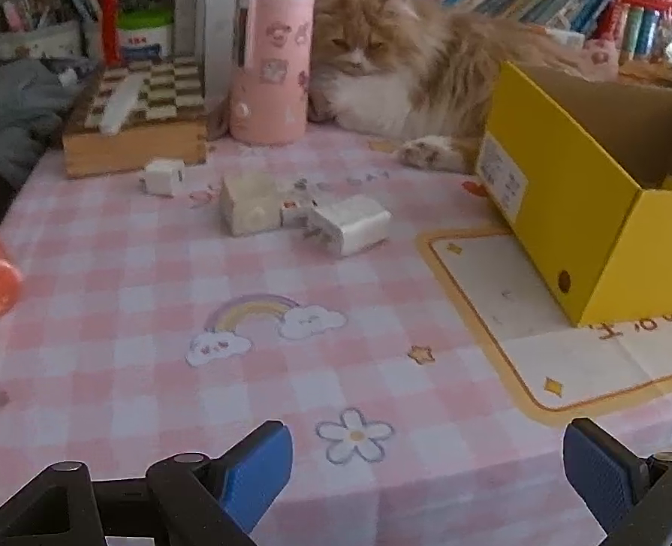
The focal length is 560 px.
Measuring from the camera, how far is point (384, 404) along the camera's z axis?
0.978ft

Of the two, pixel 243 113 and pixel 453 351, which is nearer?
pixel 453 351

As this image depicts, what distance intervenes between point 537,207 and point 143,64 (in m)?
0.543

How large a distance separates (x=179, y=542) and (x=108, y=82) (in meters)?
0.646

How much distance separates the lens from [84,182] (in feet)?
1.614

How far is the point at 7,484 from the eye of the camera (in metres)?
0.236

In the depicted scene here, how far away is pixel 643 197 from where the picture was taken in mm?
288

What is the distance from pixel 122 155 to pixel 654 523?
52.1 centimetres

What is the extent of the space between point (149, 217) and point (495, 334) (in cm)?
28.8

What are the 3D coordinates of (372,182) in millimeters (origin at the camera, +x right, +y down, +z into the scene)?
(32, -84, 517)

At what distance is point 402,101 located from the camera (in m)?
0.600

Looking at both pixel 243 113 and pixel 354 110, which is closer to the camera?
pixel 243 113

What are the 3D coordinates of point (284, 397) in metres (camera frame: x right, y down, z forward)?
(-0.029, 0.067, 0.299)

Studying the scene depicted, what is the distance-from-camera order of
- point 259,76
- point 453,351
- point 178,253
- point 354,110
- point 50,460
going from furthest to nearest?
point 354,110
point 259,76
point 178,253
point 453,351
point 50,460

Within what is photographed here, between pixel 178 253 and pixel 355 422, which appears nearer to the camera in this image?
pixel 355 422

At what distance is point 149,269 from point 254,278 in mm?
78

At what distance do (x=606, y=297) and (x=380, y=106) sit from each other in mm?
355

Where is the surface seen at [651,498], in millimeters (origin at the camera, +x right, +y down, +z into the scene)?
(49, 36, 74)

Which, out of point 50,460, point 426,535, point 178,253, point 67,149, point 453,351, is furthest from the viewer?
point 67,149

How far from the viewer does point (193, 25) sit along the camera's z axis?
700mm

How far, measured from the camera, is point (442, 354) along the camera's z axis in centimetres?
33.2

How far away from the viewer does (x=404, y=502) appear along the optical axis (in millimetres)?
262

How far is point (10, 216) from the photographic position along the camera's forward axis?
43.9 cm
